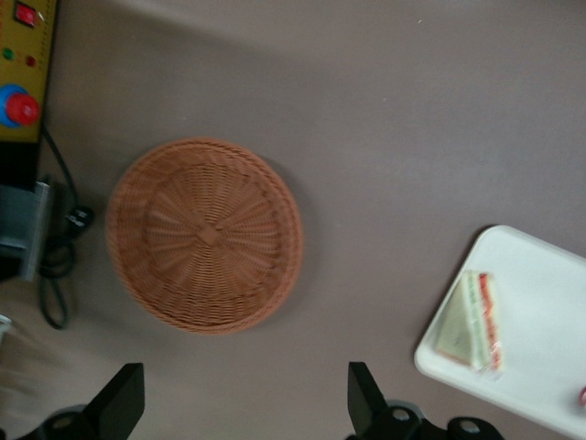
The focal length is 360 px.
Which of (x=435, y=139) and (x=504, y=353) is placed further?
(x=504, y=353)

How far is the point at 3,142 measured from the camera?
483 mm

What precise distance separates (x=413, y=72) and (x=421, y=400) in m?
0.519

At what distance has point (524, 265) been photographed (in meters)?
0.538

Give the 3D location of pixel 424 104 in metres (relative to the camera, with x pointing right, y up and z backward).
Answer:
(0.187, 0.175, -0.512)

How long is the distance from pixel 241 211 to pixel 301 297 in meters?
0.170

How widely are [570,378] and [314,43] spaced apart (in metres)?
0.651

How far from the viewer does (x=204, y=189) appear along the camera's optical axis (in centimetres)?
54.2

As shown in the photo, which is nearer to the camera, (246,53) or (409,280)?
(246,53)

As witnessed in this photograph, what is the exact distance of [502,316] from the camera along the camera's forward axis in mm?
554

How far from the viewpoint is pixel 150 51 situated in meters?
0.530

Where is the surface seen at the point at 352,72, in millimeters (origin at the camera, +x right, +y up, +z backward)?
(83, 220, -513)

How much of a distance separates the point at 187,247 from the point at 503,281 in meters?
0.495

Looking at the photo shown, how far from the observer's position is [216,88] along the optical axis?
0.532m

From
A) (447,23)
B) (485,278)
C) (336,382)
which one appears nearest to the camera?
(447,23)

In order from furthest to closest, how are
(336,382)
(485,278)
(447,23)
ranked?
(336,382)
(485,278)
(447,23)

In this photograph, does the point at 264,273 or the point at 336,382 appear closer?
the point at 264,273

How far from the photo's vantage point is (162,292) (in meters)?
0.560

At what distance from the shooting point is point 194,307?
56.0cm

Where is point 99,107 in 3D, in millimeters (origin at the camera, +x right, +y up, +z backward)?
(-305, 182, -549)

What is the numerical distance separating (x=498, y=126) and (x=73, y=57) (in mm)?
643

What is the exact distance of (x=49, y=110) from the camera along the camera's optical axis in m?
0.554

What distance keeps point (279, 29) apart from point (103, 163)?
0.342 metres
